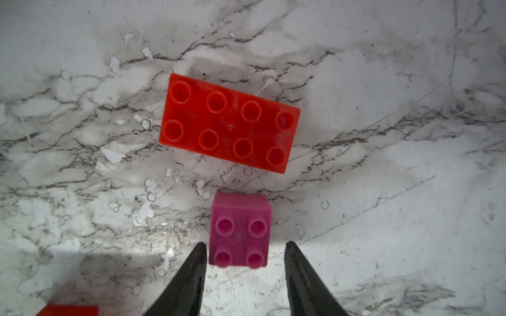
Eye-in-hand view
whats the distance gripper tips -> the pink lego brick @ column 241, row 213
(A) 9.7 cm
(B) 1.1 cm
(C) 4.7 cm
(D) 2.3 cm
(D)
